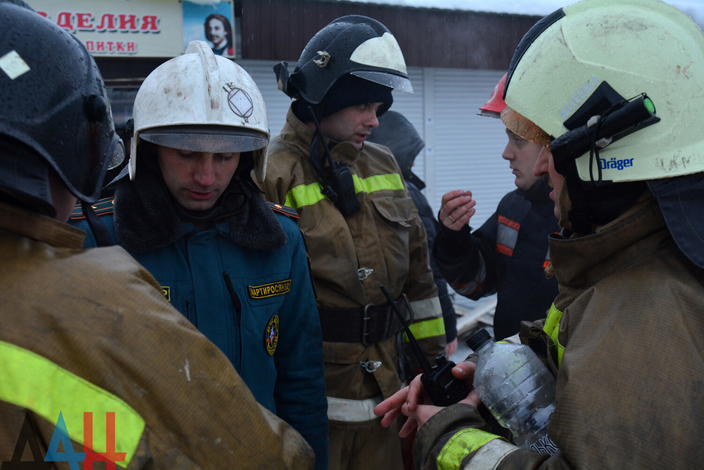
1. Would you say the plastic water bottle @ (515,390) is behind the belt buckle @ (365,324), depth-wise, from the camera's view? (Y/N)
N.
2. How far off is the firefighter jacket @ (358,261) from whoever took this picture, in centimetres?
Around 153.8 centimetres.
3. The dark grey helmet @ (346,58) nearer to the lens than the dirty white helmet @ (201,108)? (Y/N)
N.
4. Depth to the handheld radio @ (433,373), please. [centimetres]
Around 114.9 centimetres.
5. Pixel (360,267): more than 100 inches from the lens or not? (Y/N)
N.
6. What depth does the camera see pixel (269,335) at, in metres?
Around 1.200 metres.
